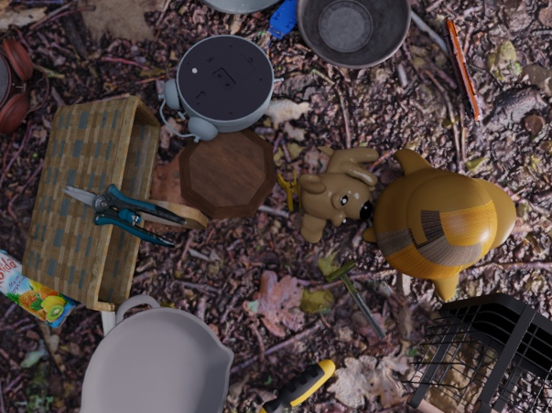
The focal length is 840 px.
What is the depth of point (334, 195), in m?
1.00
